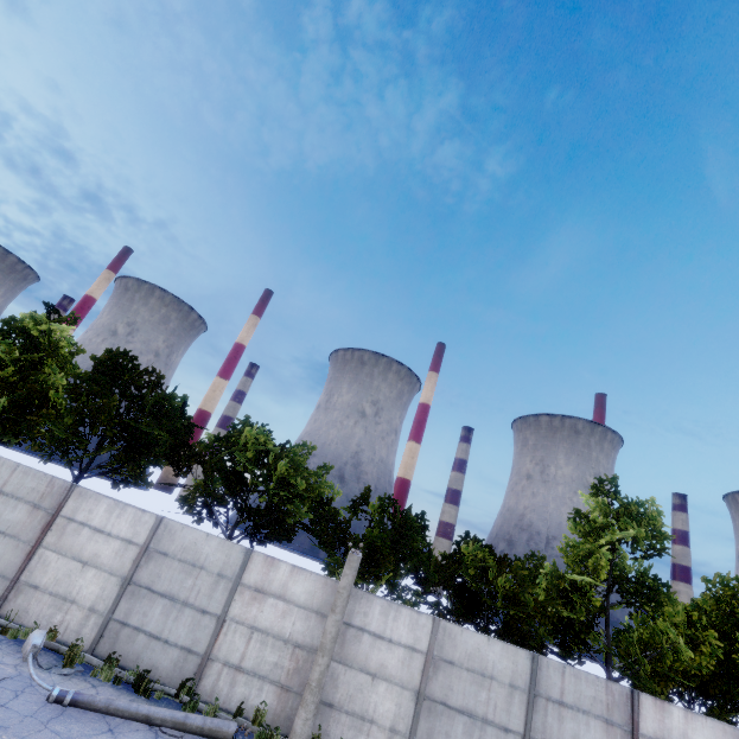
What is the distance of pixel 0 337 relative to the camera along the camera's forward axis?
56.5 feet

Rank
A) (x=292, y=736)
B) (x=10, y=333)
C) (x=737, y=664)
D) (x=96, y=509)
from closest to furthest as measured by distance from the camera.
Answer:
1. (x=292, y=736)
2. (x=96, y=509)
3. (x=737, y=664)
4. (x=10, y=333)

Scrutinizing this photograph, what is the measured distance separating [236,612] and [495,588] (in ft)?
30.1

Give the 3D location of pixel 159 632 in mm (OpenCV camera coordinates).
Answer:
(-5872, 7397, 10695)

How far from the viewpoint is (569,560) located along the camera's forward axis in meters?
14.6

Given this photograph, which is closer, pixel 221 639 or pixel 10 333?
pixel 221 639

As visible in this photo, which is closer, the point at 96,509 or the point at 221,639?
the point at 221,639

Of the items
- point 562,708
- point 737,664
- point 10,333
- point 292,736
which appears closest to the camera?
point 292,736

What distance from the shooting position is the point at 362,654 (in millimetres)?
10661

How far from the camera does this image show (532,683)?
10493 millimetres

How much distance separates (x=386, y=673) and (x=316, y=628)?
7.37 ft

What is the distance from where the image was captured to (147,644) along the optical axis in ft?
34.7

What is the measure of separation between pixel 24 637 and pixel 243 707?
610 centimetres

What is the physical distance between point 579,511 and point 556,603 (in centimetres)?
362

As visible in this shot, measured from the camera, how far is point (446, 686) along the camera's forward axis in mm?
10442

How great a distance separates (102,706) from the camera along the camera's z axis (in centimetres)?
823

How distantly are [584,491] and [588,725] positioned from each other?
80.3m

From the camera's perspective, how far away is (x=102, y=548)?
37.6 ft

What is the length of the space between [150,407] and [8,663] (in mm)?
9816

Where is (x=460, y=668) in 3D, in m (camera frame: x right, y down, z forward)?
(2.55, 8.36, 10.62)

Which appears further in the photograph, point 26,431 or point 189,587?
point 26,431

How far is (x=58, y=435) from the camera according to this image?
51.9ft

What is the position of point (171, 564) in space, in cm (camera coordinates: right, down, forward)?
(-591, 584, 1140)
